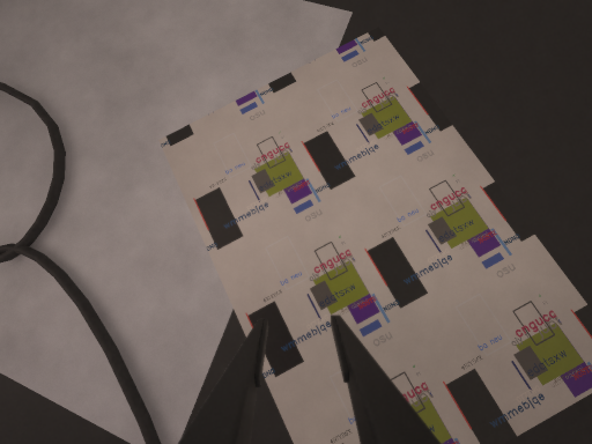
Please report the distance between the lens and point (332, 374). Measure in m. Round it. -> 0.15 m.
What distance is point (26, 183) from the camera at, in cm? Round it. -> 19 cm.
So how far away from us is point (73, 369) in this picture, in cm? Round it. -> 16 cm.
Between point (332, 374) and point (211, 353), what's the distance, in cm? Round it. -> 8 cm.
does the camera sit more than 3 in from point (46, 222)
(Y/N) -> Y.
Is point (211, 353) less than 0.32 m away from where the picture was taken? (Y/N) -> Y.
